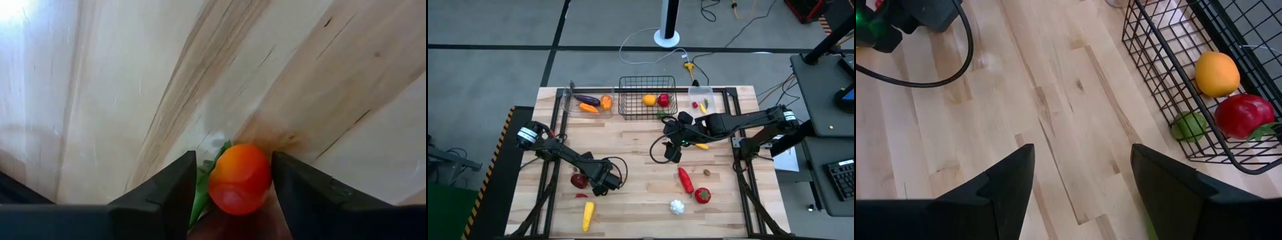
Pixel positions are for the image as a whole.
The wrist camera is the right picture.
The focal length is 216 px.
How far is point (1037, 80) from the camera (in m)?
0.363
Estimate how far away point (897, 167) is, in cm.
30.8
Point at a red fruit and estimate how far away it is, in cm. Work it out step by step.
Location: (1245, 115)
Opposite edges: (1232, 95), (1253, 130)
Size in pixels = √((1253 - 1232)² + (130 - 95)²) = 41 px
Physical size ≈ 5.6 cm
Depth = focal length · physical size / size in pixels = 216 · 5.6 / 41 = 29.5 cm
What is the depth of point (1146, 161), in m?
0.091
